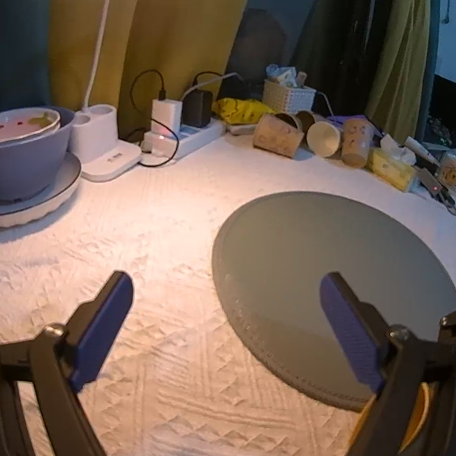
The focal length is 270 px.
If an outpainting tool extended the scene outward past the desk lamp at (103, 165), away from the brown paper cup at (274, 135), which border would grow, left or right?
left

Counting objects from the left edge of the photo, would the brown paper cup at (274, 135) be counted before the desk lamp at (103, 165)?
no

